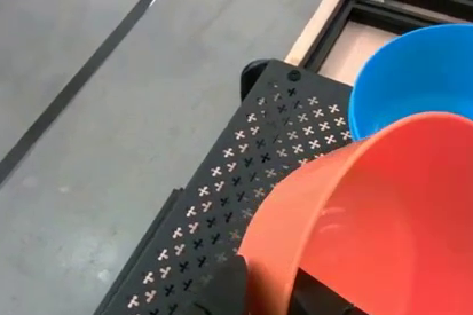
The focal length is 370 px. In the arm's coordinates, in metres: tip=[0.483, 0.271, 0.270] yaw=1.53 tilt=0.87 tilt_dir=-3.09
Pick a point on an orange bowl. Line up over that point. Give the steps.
Orange bowl: at (396, 218)
Spot straight below the gripper: (265, 274)
Gap right in the image: about 0.054 m
Gap up in the image: about 0.033 m
Image right, in the arm's axes = (cos(yaw), sin(yaw)) = (cos(1.53), sin(1.53)) = (0.041, 0.999)
Image up, in the arm's axes = (-sin(yaw), cos(yaw)) = (-0.999, 0.041)
Move = gap right * image right + gap up * image up = 0.054 * (0.041, 0.999) + 0.033 * (-0.999, 0.041) = (-0.031, 0.055) m
Goal = tip + move = (0.483, 0.271) + (-0.031, 0.055) = (0.452, 0.326) m
Length of the move = sqrt((-0.031)^2 + 0.055^2) = 0.063 m
Lined up before moving (within 0.02 m)? 0.063 >= 0.02, so no
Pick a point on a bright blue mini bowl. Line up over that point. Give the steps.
Bright blue mini bowl: at (471, 70)
Spot straight below the gripper: (265, 274)
Gap right in the image: about 0.127 m
Gap up in the image: about 0.142 m
Image right, in the arm's axes = (cos(yaw), sin(yaw)) = (cos(1.53), sin(1.53)) = (0.041, 0.999)
Image up, in the arm's axes = (-sin(yaw), cos(yaw)) = (-0.999, 0.041)
Move = gap right * image right + gap up * image up = 0.127 * (0.041, 0.999) + 0.142 * (-0.999, 0.041) = (-0.137, 0.133) m
Goal = tip + move = (0.483, 0.271) + (-0.137, 0.133) = (0.346, 0.404) m
Length of the move = sqrt((-0.137)^2 + 0.133^2) = 0.191 m
Lined up before moving (within 0.02 m)? 0.191 >= 0.02, so no
